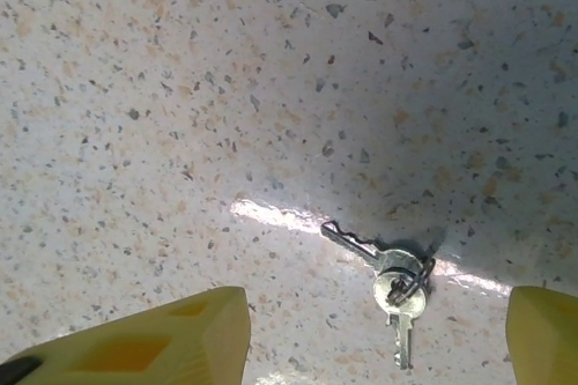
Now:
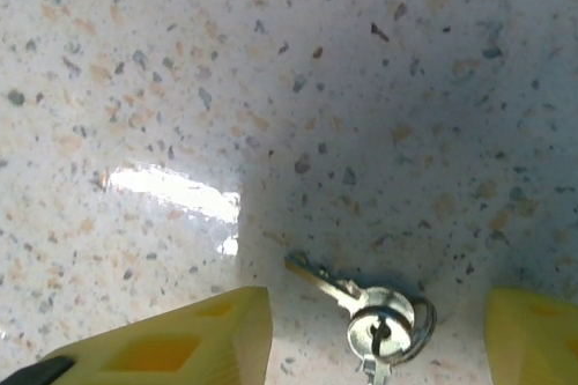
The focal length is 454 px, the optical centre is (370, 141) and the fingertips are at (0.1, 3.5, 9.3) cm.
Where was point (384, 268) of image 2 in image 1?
[399, 233]
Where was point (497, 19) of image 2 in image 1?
[466, 16]
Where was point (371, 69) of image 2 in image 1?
[372, 68]
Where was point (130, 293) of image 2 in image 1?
[213, 259]
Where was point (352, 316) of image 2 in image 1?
[377, 276]
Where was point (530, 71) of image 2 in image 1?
[498, 56]
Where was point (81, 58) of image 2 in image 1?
[172, 81]
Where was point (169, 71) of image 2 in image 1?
[229, 84]
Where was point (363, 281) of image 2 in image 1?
[383, 244]
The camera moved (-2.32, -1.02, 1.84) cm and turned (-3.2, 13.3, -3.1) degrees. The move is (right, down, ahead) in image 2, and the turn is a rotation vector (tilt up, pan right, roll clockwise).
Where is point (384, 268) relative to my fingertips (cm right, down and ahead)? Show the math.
In image 1: (399, 233)
Lens distortion: small
Corrected for the turn = (399, 233) rotated by (3.2, -13.3, 3.1) degrees = (289, 206)
Parallax in x = 289 - 384 = -95 px
Pixels from centre = 289 - 370 = -81 px
Depth = (focal length * move right - pixels from centre * move ahead) / parallax = (454 * (-2.32) - (-81) * 1.84) / (-95) = (-1053.28 - (-149.04)) / (-95) = -904.24 / (-95) = 9.5 cm
Right of the camera = (x - centre x) * depth / focal length = (384 - 370) * 9.5 / 454 = 0.3 cm
Down from the camera = (y - centre y) * depth / focal length = (268 - 141) * 9.5 / 454 = 2.7 cm
From the fingertips = (right, down, depth) - fingertips = (0.3, 2.7, 9.5) - (0.1, 3.5, 9.3) = (0.2, -0.8, 0.2) cm
Would the fingertips close on that exact spot? maybe
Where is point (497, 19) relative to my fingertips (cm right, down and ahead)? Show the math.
In image 1: (466, 16)
Lens distortion: small
Corrected for the turn = (466, 16) rotated by (3.2, -13.3, 3.1) degrees = (367, -6)
Parallax in x = 367 - 497 = -130 px
Pixels from centre = 367 - 370 = -3 px
Depth = (focal length * move right - pixels from centre * move ahead) / parallax = (454 * (-2.32) - (-3) * 1.84) / (-130) = (-1053.28 - (-5.52)) / (-130) = -1047.76 / (-130) = 8.1 cm
Right of the camera = (x - centre x) * depth / focal length = (497 - 370) * 8.1 / 454 = 2.3 cm
Down from the camera = (y - centre y) * depth / focal length = (19 - 141) * 8.1 / 454 = -2.2 cm
From the fingertips = (right, down, depth) - fingertips = (2.3, -2.2, 8.1) - (0.1, 3.5, 9.3) = (2.2, -5.7, -1.2) cm
Would the fingertips close on that exact spot? no
